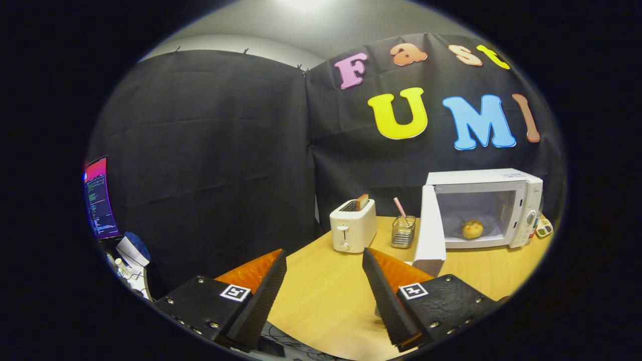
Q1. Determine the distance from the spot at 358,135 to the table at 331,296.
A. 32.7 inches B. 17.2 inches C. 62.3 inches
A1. A

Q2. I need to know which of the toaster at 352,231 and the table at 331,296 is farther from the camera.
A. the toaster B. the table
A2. A

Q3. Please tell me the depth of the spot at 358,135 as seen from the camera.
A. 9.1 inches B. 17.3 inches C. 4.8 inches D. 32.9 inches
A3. D

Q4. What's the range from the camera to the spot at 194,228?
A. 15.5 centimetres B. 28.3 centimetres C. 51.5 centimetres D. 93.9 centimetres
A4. C

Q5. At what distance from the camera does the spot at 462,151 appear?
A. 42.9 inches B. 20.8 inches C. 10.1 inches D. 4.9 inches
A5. B

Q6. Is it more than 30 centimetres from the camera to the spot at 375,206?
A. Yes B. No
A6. A

